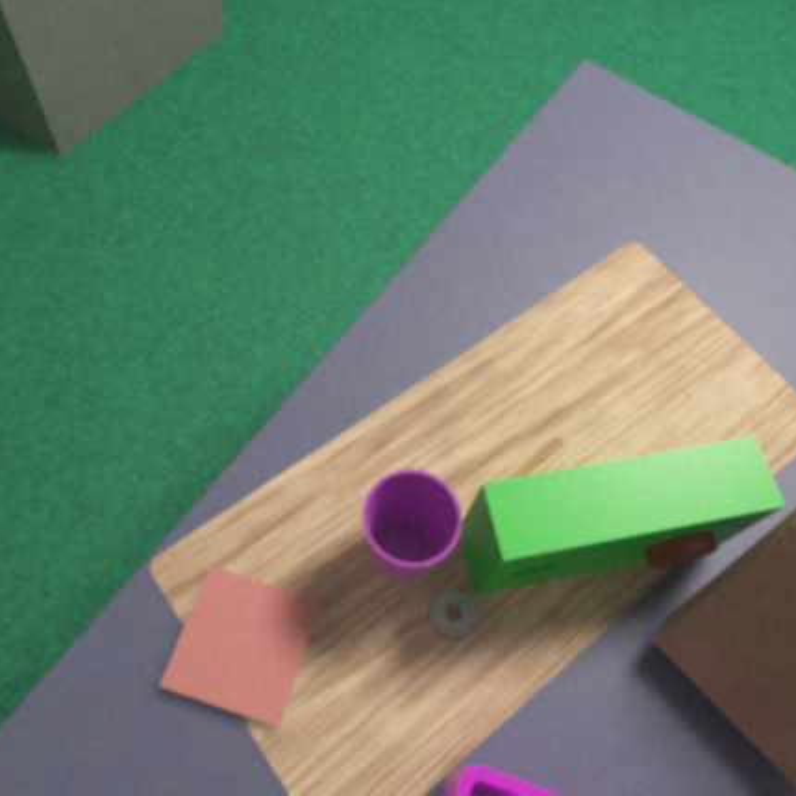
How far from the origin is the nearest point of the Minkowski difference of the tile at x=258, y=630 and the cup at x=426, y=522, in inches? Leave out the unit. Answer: 2.0
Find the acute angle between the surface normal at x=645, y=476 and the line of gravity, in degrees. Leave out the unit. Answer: 0
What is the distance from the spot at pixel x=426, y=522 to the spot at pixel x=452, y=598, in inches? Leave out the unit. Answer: 2.4
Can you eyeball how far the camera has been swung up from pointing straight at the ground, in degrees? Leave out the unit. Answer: 26
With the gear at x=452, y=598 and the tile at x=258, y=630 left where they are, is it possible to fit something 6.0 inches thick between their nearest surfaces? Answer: nope
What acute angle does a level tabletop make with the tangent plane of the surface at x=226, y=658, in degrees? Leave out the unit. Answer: 0
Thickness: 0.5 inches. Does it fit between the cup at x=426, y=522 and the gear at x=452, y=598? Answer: yep
